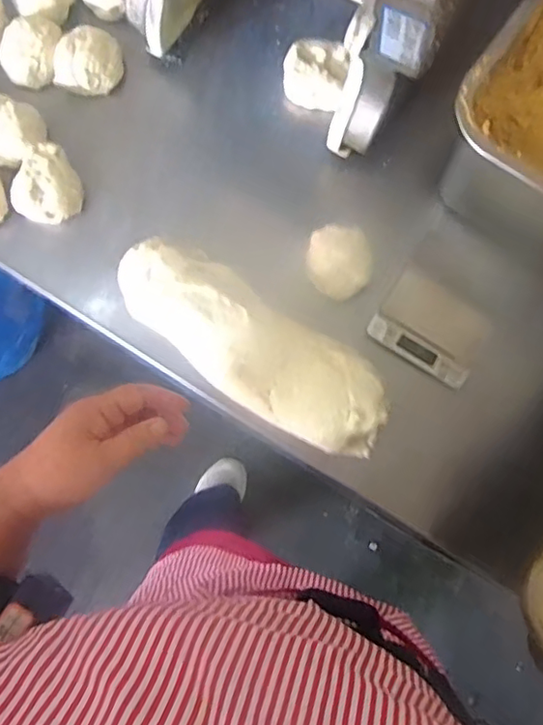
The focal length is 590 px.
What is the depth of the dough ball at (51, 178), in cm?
59.3
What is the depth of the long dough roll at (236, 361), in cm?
55.0
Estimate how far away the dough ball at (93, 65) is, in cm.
62.1
